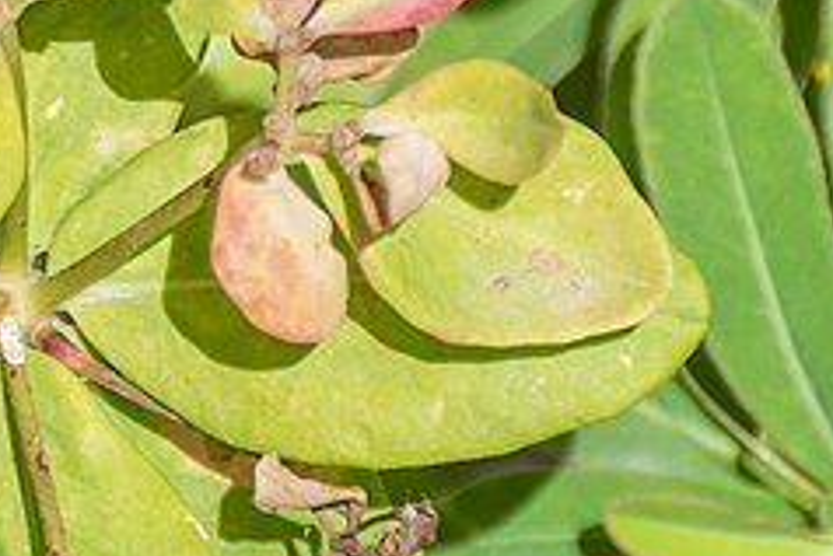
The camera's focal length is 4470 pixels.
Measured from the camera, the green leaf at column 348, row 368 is 14.8in away.
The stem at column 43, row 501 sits 14.6in from the camera.
